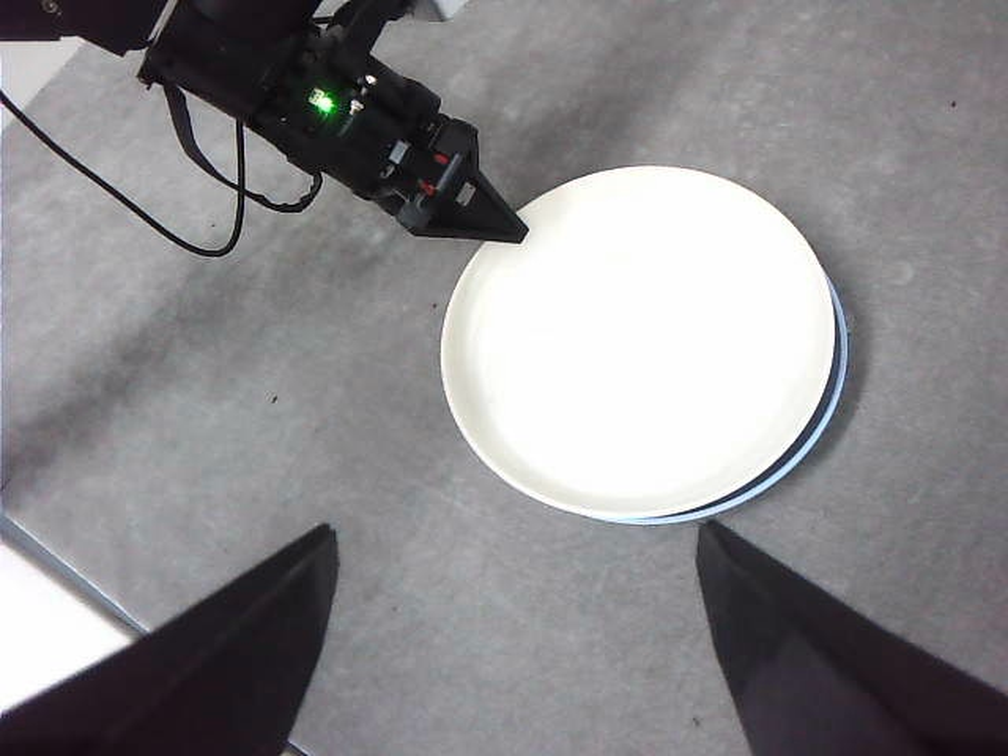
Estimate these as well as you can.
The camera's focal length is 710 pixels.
<question>will need to grip the white plate, how wide is it
Roughly is fine. Say it as you would aloud.</question>
<answer>Twenty-one centimetres</answer>
<question>For this image, determine the depth of the white plate. Roughly is fine. Say it as you would aloud.</question>
<answer>Forty centimetres</answer>
